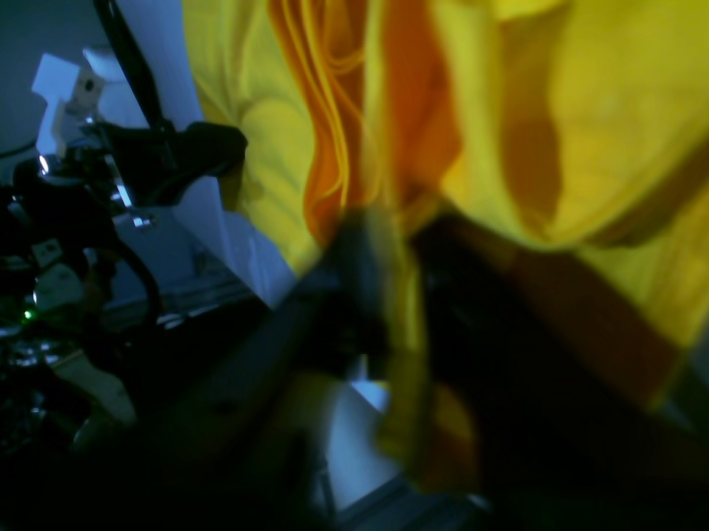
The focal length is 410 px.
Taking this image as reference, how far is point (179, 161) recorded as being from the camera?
1.030ft

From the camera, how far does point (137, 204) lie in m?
0.321

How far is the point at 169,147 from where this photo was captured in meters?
0.310

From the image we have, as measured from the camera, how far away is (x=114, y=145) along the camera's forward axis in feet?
1.012
